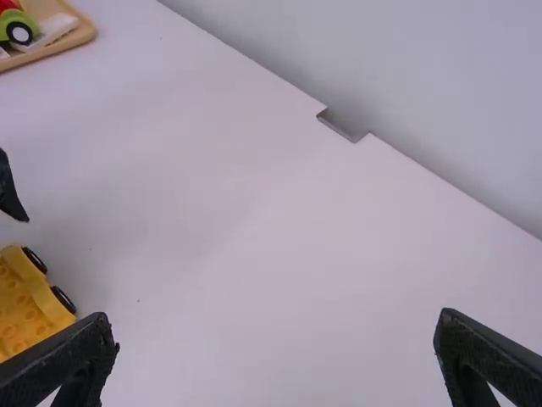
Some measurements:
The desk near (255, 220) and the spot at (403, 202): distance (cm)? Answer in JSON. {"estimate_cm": 15.9}
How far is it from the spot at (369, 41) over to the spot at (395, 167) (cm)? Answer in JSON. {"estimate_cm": 14.5}
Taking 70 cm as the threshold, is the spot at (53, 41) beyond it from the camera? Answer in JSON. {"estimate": false}
